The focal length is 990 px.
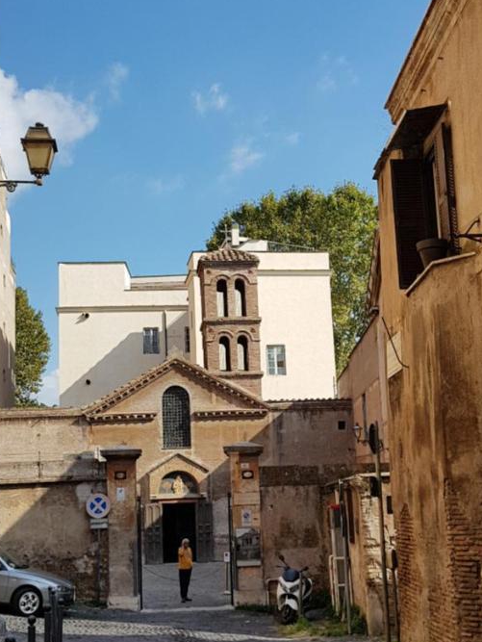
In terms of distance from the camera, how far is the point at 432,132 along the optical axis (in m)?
12.4

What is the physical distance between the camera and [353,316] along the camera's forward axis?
5652cm

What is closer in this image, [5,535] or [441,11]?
[441,11]

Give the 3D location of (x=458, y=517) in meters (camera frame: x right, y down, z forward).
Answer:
(2.17, 1.96, 9.95)

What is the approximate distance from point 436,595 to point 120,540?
519 inches

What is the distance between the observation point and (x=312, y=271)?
53008mm

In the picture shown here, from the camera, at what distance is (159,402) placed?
4212 centimetres

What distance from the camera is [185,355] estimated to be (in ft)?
185

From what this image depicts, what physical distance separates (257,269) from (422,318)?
40.6 m

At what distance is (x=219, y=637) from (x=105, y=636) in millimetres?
1954

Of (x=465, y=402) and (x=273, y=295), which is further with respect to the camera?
(x=273, y=295)

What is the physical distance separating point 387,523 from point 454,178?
17.2ft

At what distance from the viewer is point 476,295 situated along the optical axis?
1044 centimetres

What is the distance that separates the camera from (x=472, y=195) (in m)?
10.9

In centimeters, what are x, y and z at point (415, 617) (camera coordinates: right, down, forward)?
(201, 343, 1146)

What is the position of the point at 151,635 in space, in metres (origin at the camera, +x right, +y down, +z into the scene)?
(-1.54, 5.41, 16.85)

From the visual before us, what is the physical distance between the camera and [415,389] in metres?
11.4

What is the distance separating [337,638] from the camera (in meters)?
15.6

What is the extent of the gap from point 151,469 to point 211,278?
38.9 feet

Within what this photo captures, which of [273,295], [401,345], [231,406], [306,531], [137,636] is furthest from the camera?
[273,295]

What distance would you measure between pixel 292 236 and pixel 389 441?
45.6m

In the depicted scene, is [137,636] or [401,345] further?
[137,636]

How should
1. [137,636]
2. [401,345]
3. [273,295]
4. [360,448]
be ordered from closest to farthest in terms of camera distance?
[401,345], [137,636], [360,448], [273,295]
